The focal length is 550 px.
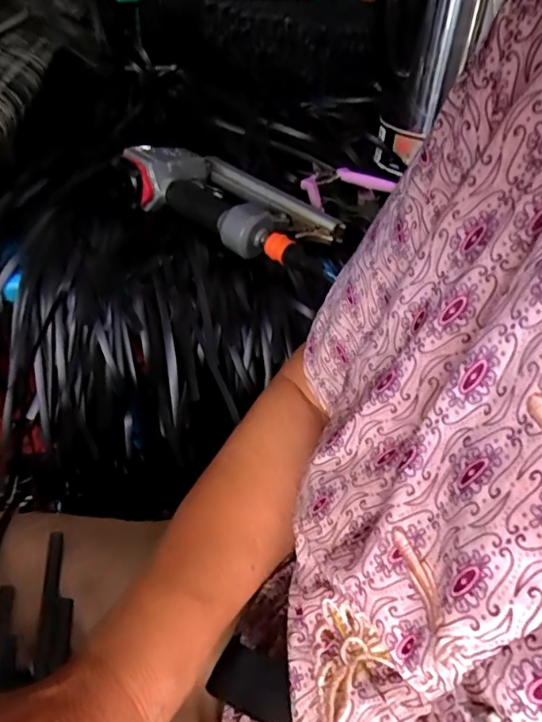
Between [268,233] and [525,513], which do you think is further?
[268,233]

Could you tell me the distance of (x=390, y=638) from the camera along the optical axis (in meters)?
0.201

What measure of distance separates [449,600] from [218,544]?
0.140m

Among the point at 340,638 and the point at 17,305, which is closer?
the point at 340,638

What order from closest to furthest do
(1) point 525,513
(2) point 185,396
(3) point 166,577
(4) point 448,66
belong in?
(1) point 525,513
(3) point 166,577
(2) point 185,396
(4) point 448,66

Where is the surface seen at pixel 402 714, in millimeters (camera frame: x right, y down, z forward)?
(52, 139, 216)

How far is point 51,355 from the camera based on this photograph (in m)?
0.576

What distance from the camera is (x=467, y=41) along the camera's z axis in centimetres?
68.1

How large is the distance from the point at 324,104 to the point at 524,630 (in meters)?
0.982

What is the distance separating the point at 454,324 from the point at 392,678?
146 millimetres

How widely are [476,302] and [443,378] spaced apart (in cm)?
3.4

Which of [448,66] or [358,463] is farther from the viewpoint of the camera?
[448,66]

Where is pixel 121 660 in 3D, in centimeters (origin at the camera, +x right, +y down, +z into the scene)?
(-6.4, 12.9, 23.6)

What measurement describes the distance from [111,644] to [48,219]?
47.5 cm

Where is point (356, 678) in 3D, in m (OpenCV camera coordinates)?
(0.036, 0.132, 0.227)

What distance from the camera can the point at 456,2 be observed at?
2.157 feet

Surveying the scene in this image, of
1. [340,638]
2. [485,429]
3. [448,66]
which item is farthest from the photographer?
[448,66]

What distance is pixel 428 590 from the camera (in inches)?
7.42

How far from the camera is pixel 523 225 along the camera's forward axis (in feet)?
0.629

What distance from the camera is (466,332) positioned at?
212mm

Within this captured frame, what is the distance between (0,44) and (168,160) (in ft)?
0.864

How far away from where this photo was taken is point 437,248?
226 mm

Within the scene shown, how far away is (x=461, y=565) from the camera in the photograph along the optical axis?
0.174 m
